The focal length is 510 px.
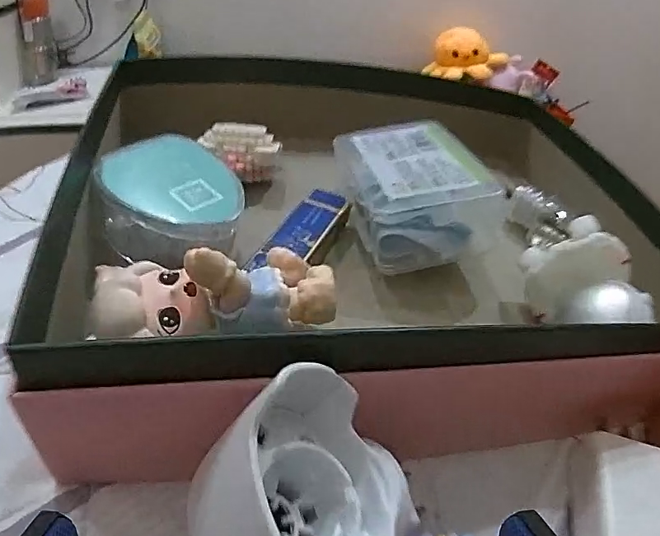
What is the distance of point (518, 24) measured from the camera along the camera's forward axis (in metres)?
1.223

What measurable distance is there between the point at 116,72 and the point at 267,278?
18.4 centimetres

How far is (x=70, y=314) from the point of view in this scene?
0.463 ft

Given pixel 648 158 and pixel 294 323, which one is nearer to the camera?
pixel 294 323

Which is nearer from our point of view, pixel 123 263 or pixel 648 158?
pixel 123 263

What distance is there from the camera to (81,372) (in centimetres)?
10.4

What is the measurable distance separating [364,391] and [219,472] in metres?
0.043

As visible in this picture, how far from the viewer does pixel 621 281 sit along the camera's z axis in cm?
18.6

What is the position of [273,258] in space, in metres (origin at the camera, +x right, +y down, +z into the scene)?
(-0.019, -0.003, 0.169)

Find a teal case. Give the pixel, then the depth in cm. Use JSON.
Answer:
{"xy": [169, 198], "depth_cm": 18.7}

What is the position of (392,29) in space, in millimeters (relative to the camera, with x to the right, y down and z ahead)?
(174, -645, 1248)

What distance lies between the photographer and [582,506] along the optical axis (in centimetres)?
14.5

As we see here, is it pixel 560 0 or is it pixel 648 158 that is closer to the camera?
pixel 560 0

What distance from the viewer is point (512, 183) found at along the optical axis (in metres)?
0.338

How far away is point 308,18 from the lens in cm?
123.0

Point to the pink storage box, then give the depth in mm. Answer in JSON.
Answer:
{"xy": [165, 417], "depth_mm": 117}

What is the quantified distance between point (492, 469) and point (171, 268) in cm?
13.6

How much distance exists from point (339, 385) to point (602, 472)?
104mm

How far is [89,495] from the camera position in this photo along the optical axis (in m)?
0.126

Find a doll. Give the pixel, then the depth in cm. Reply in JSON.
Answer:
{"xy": [206, 301], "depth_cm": 14.5}
